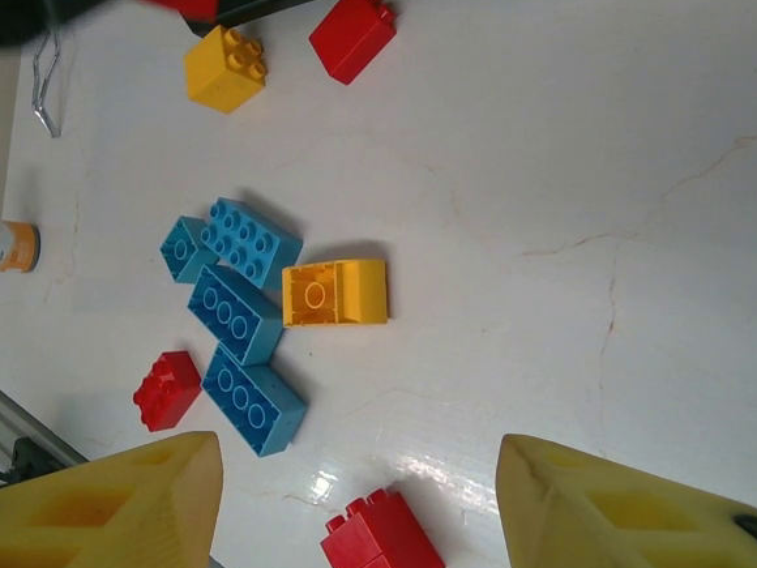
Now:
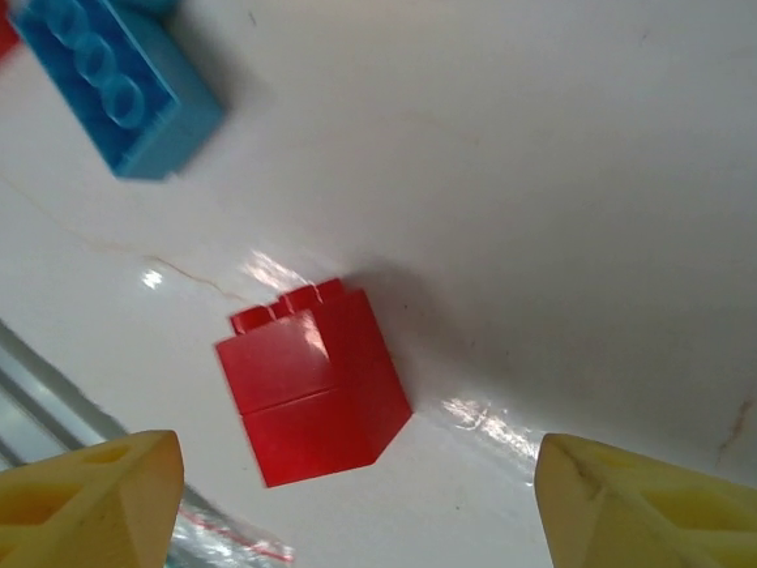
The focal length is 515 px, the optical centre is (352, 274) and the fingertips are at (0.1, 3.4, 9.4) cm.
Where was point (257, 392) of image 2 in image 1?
[345, 567]
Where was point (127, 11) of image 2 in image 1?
[250, 368]
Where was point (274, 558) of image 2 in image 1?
out of view
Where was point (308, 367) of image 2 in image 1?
[365, 545]
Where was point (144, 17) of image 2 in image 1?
[259, 367]
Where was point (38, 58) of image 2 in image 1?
[213, 399]
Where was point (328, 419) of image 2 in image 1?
out of view
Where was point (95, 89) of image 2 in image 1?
[242, 411]
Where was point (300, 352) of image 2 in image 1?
[360, 537]
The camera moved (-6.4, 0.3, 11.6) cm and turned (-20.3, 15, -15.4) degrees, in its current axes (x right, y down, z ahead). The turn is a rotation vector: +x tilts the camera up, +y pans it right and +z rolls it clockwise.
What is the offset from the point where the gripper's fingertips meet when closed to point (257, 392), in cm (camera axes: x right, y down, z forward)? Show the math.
In image 1: (345, 567)
Lens distortion: small
Without the rotation = (345, 567) rotated by (20.3, -15, 15.4) degrees = (166, 340)
Disparity in x = 166 − 257 = -91 px
Pixels from centre = 166 − 352 = -186 px
Depth = (focal length × move right − pixels from centre × move ahead) ÷ disparity = (515 × (-6.4) − (-186) × 11.6) ÷ (-91) = (-3296 − (-2157.6)) ÷ (-91) = -1138.4 ÷ (-91) = 12.5 cm
Right of the camera = (x − centre x) × depth ÷ focal length = (257 − 352) × 12.5 ÷ 515 = -2.3 cm
Down from the camera = (y − centre y) × depth ÷ focal length = (392 − 274) × 12.5 ÷ 515 = 2.9 cm
Offset = (right, down, depth) − fingertips = (-2.3, 2.9, 12.5) − (0.1, 3.4, 9.4) = (-2.4, -0.5, 3.1) cm
Between the fingers? no
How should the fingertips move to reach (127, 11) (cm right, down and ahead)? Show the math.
In image 1: (250, 368)
Lens distortion: small
Without the rotation = (250, 368) rotated by (20.3, -15, 15.4) degrees = (99, 131)
Disparity in y = 131 − 11 = 120 px
Pixels from centre = 131 − 274 = -143 px
Depth = (focal length × move down − pixels from centre × move ahead) ÷ disparity = (515 × 0.3 − (-143) × 11.6) ÷ 120 = (154.5 − (-1658.8)) ÷ 120 = 1813.3 ÷ 120 = 15.1 cm
Right of the camera = (x − centre x) × depth ÷ focal length = (127 − 352) × 15.1 ÷ 515 = -6.6 cm
Down from the camera = (y − centre y) × depth ÷ focal length = (11 − 274) × 15.1 ÷ 515 = -7.7 cm
Offset = (right, down, depth) − fingertips = (-6.6, -7.7, 15.1) − (0.1, 3.4, 9.4) = (-6.7, -11.1, 5.7) cm
Between the fingers? no
